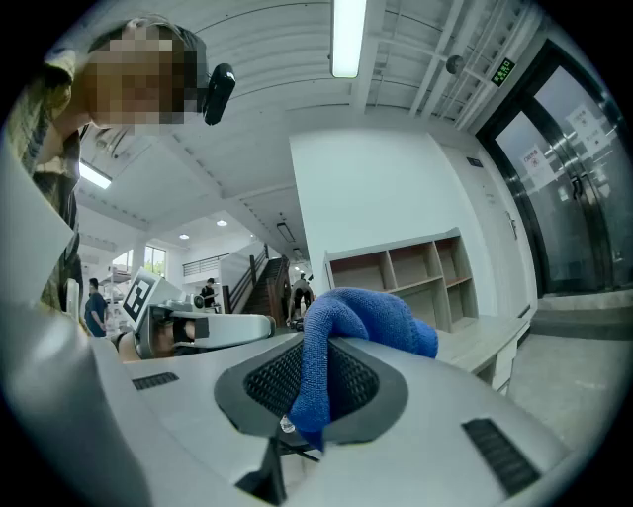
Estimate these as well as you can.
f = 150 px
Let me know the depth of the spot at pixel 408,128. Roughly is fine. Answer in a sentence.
Judging by eye, the spot at pixel 408,128 is 1.07 meters from the camera.
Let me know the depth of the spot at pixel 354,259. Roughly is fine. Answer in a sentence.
Judging by eye, the spot at pixel 354,259 is 0.85 meters from the camera.
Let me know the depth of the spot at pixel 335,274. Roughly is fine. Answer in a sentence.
Judging by eye, the spot at pixel 335,274 is 0.84 meters from the camera.
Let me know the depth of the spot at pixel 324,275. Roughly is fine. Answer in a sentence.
Judging by eye, the spot at pixel 324,275 is 0.84 meters from the camera.
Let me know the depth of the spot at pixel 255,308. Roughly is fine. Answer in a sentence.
Judging by eye, the spot at pixel 255,308 is 4.28 meters from the camera.
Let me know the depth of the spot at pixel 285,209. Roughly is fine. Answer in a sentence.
Judging by eye, the spot at pixel 285,209 is 2.81 meters from the camera.
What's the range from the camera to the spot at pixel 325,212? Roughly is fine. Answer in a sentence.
The spot at pixel 325,212 is at a depth of 0.91 meters.
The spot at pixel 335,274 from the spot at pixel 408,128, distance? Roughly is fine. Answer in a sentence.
The segment joining the spot at pixel 335,274 and the spot at pixel 408,128 has a length of 1.62 meters.
